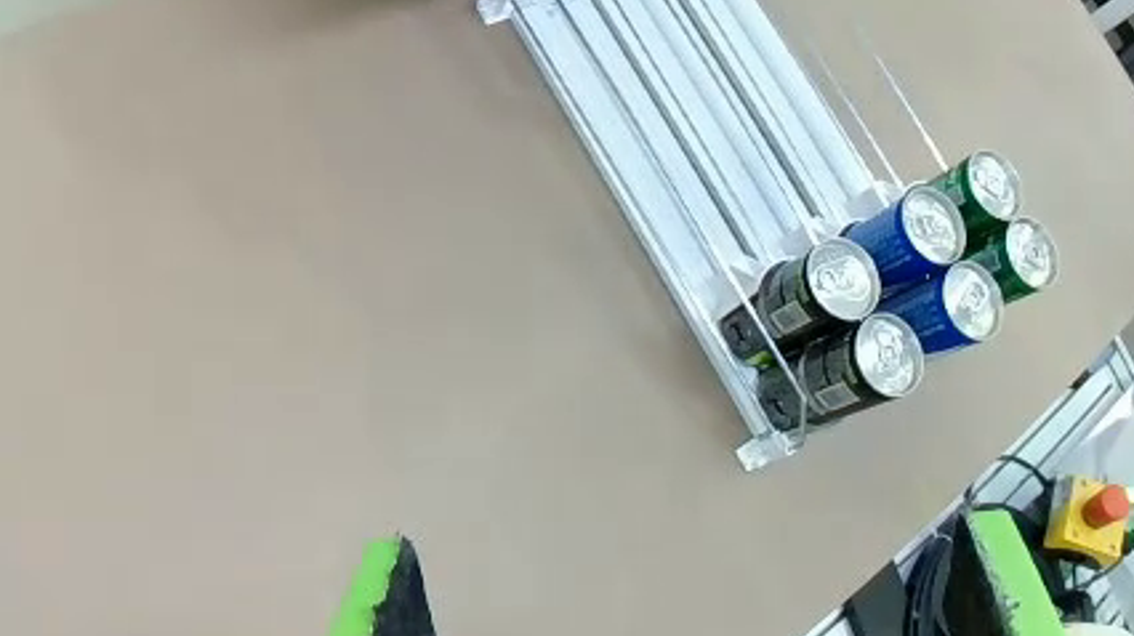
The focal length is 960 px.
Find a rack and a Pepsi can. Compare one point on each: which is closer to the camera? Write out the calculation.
Rack: at (738, 158), depth ≈ 71.1 cm
Pepsi can: at (917, 238), depth ≈ 57.5 cm
Compare the depths: 57.5 < 71.1
Closer to the camera: Pepsi can
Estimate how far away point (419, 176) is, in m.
0.609
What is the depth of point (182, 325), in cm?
52.0
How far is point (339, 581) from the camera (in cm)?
51.2
